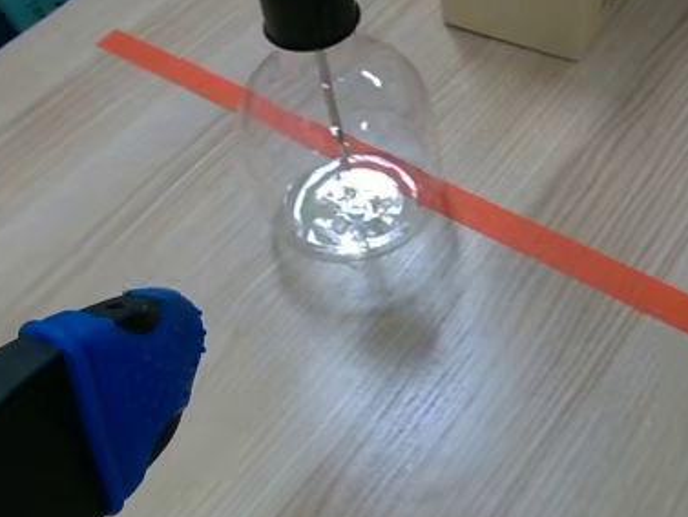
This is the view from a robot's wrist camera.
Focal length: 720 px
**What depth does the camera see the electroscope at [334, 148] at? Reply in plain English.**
In camera coordinates, the electroscope at [334, 148] has a depth of 31.9 centimeters.

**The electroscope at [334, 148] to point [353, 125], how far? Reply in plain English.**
The distance of the electroscope at [334, 148] from point [353, 125] is about 1.3 centimeters.

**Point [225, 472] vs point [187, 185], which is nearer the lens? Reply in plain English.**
Checking point [225, 472] against point [187, 185], the one with less depth is point [225, 472].

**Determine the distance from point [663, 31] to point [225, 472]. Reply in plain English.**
Measured in 3D, the distance from point [663, 31] to point [225, 472] is 35.4 centimeters.

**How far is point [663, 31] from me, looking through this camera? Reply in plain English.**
Seen from the camera, point [663, 31] lies at a depth of 42.4 centimeters.

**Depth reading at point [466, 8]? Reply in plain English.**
In this image, the depth of point [466, 8] is roughly 44.7 centimeters.

